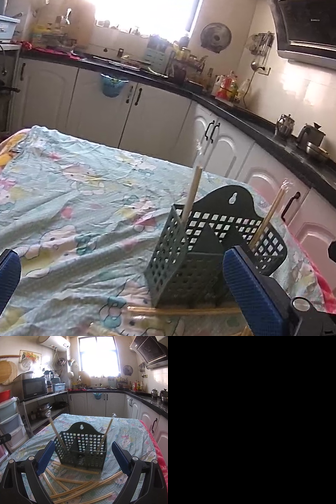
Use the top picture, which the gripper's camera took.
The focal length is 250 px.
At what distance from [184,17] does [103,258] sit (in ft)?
7.673

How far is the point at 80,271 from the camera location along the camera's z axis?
11.57 inches

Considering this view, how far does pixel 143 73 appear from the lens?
179.8 centimetres

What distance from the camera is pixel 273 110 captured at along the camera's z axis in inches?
68.74

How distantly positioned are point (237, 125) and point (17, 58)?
1381 millimetres

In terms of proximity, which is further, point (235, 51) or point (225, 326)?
point (235, 51)

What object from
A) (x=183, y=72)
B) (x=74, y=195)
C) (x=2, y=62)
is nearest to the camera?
(x=74, y=195)

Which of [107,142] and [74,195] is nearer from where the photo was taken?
[74,195]

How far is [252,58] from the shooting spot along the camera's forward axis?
2.058 meters

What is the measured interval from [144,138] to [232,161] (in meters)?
0.810

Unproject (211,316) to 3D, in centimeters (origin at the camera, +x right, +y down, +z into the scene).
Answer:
(7.1, 20.6, 30.7)

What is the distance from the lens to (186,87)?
1.985m

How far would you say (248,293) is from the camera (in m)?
0.087

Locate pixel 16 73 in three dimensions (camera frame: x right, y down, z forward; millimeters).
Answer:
(-960, -652, 1341)

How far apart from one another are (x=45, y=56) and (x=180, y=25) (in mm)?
1306

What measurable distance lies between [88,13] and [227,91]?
132.1cm

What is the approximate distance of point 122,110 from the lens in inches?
66.07

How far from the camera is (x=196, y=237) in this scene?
1.115 ft

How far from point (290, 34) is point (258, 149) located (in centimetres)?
107.3

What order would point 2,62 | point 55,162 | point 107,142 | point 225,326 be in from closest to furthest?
point 225,326
point 55,162
point 2,62
point 107,142

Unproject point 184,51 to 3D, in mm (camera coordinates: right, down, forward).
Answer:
(185, -1027, 2045)

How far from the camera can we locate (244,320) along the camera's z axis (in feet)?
1.045

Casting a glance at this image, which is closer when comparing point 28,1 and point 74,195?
point 74,195
